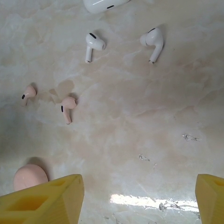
1. Say the move that gets the fingers lined up with the white earbuds at column 94, row 44.
You'd go 4.8 cm to the left and 5.4 cm up.
2. How far across, left or right, is the pinkish earbuds at column 29, row 92 from the jaws?
Roughly 14.1 cm to the left for the pinkish earbuds at column 29, row 92.
3. Does the TCP fall short of the white earbuds at column 94, row 44 after 7.6 cm along its heading? Yes or no?
yes
